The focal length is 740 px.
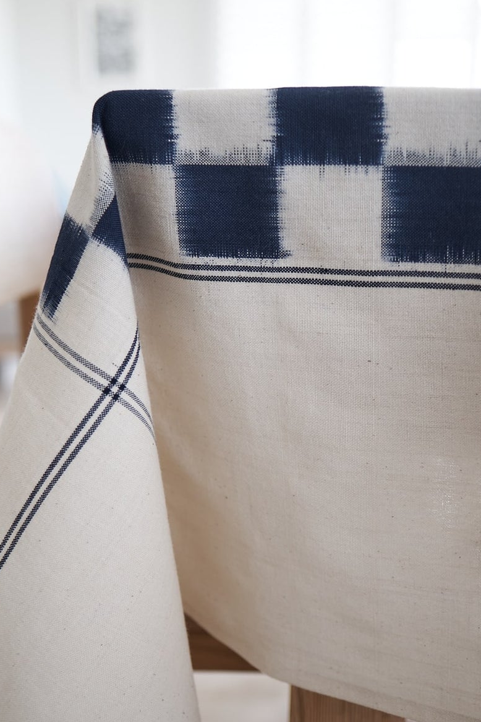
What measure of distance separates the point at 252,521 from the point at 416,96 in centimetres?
24

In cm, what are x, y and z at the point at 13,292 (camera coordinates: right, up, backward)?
(-25, 7, -80)

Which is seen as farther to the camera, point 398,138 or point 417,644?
point 417,644

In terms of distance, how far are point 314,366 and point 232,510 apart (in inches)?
4.2

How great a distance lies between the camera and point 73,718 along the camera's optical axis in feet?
1.22

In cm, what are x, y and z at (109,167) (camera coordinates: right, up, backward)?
(-7, 10, -37)

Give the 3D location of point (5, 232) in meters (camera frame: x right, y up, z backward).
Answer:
(-0.24, 0.13, -0.75)

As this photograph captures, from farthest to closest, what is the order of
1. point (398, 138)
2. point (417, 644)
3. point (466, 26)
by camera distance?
point (466, 26), point (417, 644), point (398, 138)

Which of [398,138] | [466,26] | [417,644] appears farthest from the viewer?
[466,26]

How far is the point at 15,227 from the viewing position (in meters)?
0.78

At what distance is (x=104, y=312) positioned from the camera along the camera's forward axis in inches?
14.6

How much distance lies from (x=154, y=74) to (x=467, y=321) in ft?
13.7

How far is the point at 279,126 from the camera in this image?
1.18 feet

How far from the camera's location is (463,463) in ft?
1.29

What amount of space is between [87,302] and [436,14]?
409 centimetres

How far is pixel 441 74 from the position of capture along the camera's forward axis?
3.97m

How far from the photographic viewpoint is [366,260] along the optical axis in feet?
1.22

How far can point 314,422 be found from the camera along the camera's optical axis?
40 cm

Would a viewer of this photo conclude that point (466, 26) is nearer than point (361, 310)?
No

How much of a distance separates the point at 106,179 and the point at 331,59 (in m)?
3.98

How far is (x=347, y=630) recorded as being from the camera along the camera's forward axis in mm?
425

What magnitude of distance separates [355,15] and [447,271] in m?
4.02

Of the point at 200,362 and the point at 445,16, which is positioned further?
the point at 445,16
